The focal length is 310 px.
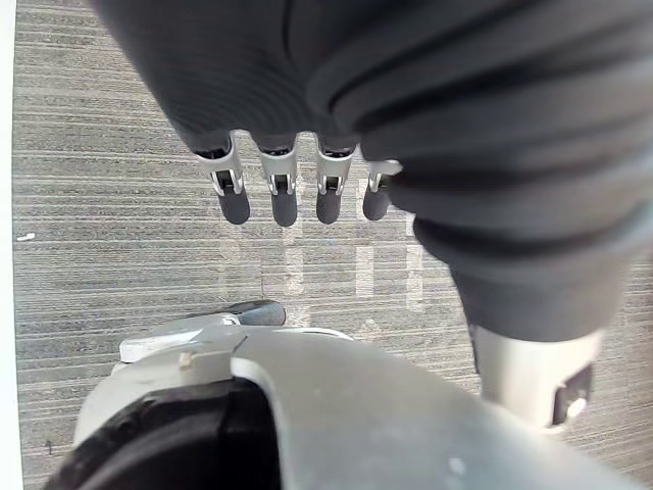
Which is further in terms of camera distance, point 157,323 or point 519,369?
point 157,323

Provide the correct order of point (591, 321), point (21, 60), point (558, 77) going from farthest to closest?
point (21, 60) → point (591, 321) → point (558, 77)

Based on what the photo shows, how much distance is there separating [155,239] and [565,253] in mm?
612

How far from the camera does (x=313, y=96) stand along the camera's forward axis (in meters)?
0.07

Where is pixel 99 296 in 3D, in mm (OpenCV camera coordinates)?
(-404, 72, 532)

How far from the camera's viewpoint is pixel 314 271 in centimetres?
61.5

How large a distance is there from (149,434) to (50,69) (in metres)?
0.71

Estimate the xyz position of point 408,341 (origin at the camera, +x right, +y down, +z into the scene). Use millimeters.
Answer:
(158, 186, 663)

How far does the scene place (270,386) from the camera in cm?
7.5

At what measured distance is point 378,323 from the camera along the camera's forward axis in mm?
647

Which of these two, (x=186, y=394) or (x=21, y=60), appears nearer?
(x=186, y=394)

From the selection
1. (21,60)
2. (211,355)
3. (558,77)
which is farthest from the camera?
(21,60)

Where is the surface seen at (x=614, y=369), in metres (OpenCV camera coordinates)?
(0.795, 0.325, 0.876)

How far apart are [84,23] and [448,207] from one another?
0.75 metres

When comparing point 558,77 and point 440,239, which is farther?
point 440,239

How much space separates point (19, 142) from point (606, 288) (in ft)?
2.44

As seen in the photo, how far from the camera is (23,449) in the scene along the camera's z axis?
1.681 feet

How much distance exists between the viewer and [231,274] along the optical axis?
1.893 feet

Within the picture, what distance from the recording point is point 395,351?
2.148 feet

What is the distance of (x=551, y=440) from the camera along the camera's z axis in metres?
0.07

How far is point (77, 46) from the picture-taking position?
51.8 cm

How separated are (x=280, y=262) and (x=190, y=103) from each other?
534 mm

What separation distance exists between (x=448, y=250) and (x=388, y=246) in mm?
597
